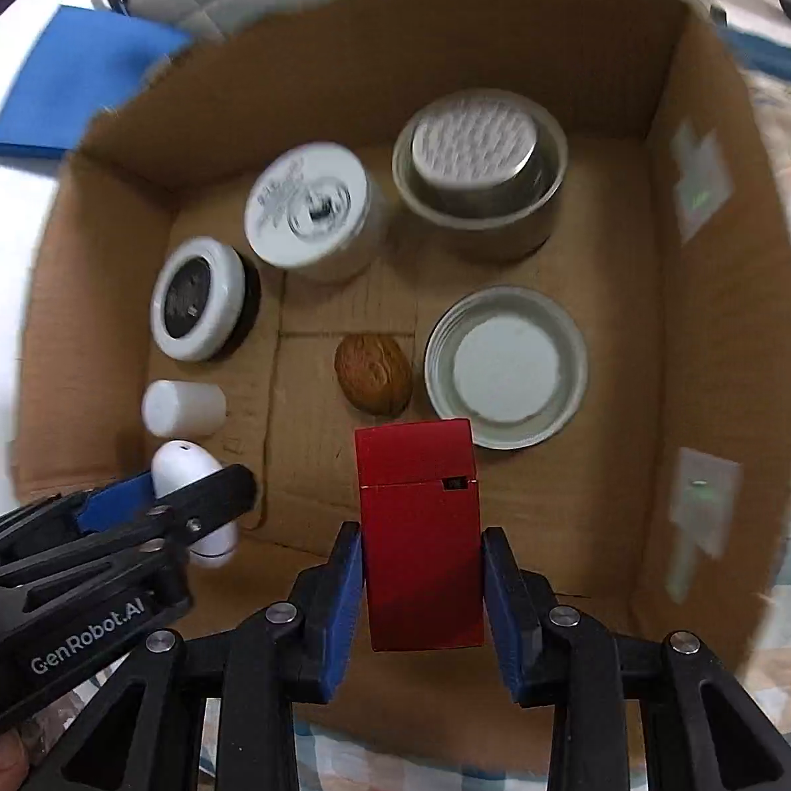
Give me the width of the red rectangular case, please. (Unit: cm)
about 3.4 cm
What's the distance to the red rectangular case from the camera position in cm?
about 11.4 cm
